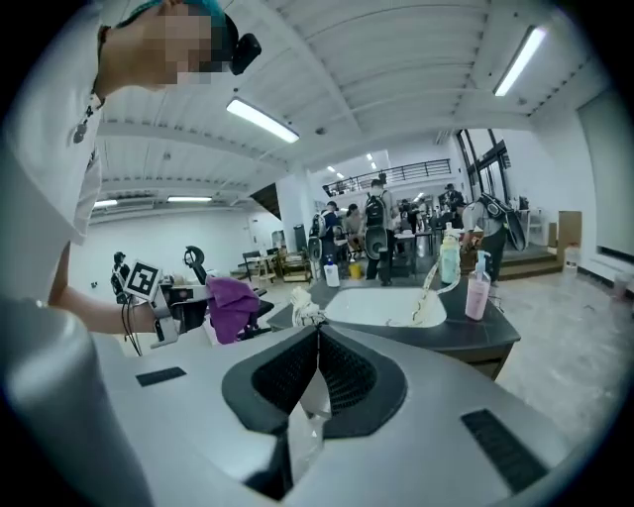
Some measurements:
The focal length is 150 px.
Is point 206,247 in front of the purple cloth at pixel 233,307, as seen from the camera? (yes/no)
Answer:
no
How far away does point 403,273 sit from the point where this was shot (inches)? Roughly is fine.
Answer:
The camera is separated from point 403,273 by 103in.
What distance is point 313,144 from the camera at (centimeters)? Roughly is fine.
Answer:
Point 313,144 is at a depth of 267cm.
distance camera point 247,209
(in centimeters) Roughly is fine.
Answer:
Point 247,209 has a depth from the camera of 516cm.
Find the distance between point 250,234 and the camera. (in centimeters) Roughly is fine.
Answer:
From the viewpoint of this photo, point 250,234 is 523cm away.
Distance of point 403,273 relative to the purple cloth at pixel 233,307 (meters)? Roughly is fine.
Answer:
A string stretched from the purple cloth at pixel 233,307 to point 403,273 would measure 2.98m.
